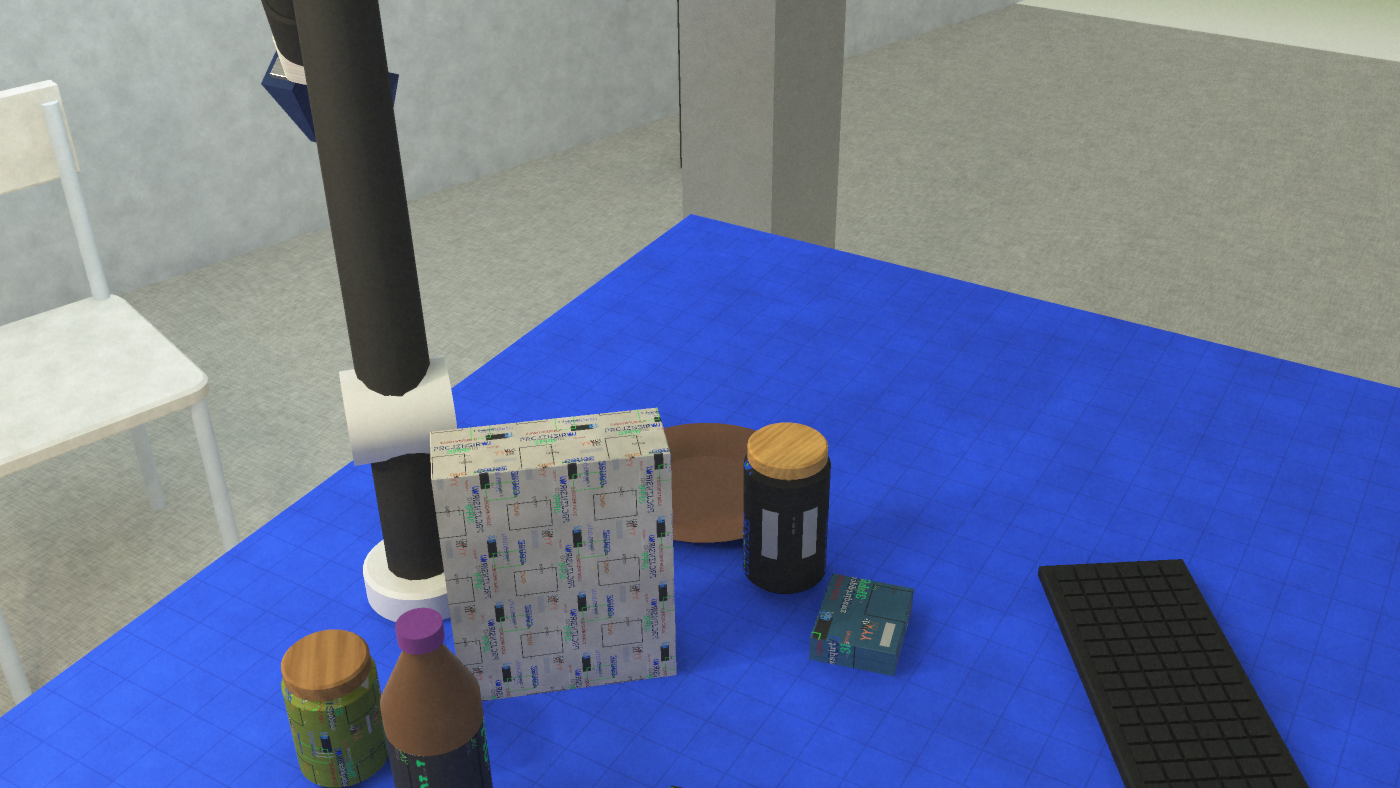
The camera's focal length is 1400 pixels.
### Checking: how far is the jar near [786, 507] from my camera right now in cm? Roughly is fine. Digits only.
118

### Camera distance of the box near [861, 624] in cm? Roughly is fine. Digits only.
116

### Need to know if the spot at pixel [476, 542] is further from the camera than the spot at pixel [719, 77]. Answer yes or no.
no

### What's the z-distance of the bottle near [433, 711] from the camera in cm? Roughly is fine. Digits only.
90

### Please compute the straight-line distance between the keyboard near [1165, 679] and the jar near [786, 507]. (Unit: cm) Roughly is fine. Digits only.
33

